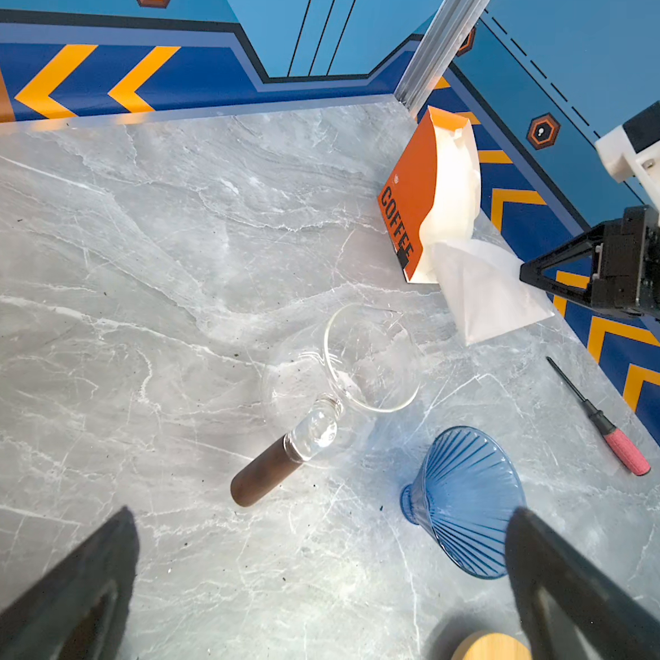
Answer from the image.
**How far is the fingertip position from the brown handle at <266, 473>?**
15.8 cm

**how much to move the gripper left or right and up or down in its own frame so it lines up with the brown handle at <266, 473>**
3.5 cm left, then 10.5 cm down

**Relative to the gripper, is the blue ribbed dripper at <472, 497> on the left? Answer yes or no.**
no

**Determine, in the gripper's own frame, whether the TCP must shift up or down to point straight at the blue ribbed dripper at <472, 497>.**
down

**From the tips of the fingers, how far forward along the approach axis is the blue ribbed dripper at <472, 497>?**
14.8 cm

